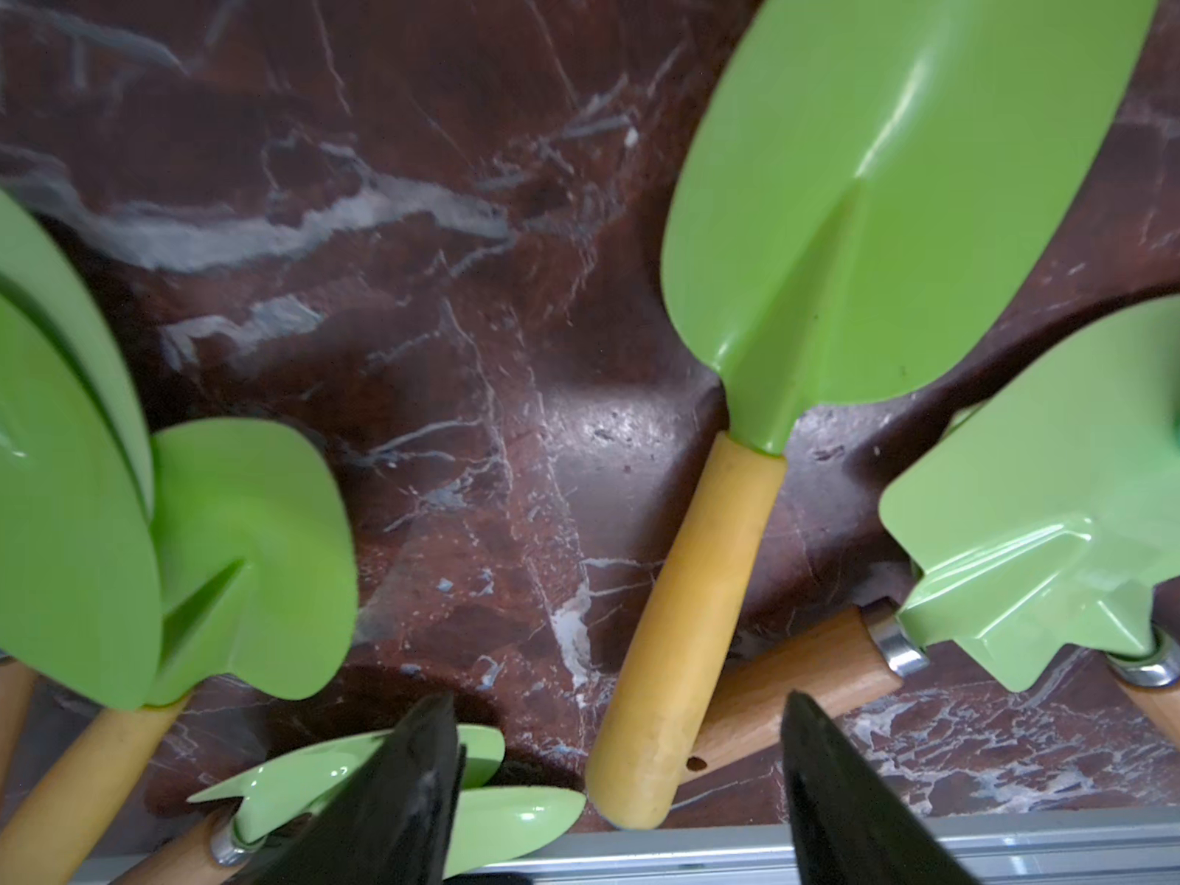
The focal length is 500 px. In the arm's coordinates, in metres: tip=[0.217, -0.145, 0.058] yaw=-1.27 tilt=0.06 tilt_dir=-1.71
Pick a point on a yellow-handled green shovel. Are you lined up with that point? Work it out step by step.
Yellow-handled green shovel: at (868, 192)
Where the gripper would land: (606, 542)
Gap right in the picture ≈ 0.049 m
Gap up in the picture ≈ 0.083 m
Picture right, in the arm's axes = (cos(yaw), sin(yaw)) = (cos(-1.27), sin(-1.27)) = (0.296, -0.955)
Picture up, in the arm's axes = (-sin(yaw), cos(yaw)) = (0.955, 0.296)
Move = gap right × picture right + gap up × picture up = 0.049 × (0.296, -0.955) + 0.083 × (0.955, 0.296) = (0.094, -0.022) m
Target = tip + move = (0.217, -0.145) + (0.094, -0.022) = (0.311, -0.167) m
Distance to move = √(0.094² + (-0.022)²) = 0.097 m
Lined up (within 0.02 m)? 0.097 ≥ 0.02, so no
